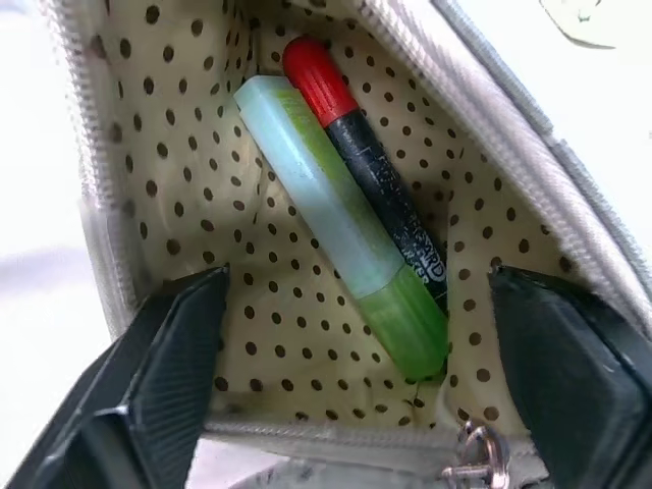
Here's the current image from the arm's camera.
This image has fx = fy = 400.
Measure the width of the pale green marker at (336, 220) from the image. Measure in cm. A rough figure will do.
3 cm
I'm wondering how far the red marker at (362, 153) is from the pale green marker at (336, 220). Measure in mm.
32 mm
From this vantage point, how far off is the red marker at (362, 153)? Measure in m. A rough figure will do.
0.17 m
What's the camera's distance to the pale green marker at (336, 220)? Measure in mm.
160 mm
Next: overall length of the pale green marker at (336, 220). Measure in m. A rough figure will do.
0.13 m
